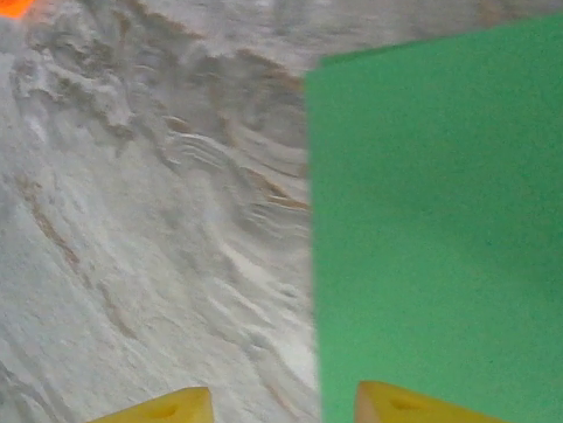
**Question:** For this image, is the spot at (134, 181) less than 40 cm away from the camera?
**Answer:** Yes.

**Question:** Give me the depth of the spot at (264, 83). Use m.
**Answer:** Roughly 0.166 m.

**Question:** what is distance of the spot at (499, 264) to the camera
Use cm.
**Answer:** Roughly 12.9 cm.

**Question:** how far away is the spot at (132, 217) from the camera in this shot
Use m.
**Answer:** Roughly 0.214 m.

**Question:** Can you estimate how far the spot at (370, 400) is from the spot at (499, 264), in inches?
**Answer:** Roughly 2.7 in.

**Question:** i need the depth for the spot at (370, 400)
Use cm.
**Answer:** Roughly 8.0 cm.

